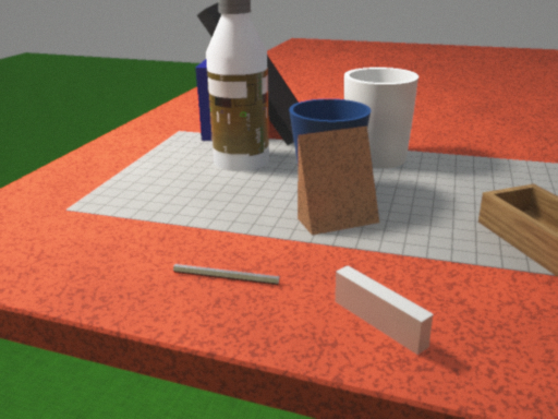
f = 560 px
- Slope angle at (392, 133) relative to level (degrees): 86
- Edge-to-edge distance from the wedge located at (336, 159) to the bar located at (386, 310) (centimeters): 8.4
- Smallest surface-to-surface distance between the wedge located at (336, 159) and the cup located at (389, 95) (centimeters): 8.8
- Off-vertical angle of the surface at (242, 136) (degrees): 0
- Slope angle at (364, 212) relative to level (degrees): 67
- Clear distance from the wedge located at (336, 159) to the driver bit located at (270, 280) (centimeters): 6.9
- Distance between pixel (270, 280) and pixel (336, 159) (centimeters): 12.2
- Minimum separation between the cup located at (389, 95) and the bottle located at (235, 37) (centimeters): 7.6
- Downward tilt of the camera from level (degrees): 26
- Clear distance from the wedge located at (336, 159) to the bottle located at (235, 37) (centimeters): 11.8
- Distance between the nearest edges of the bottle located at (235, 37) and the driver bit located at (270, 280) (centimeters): 18.5
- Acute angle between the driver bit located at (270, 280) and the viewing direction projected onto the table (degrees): 76
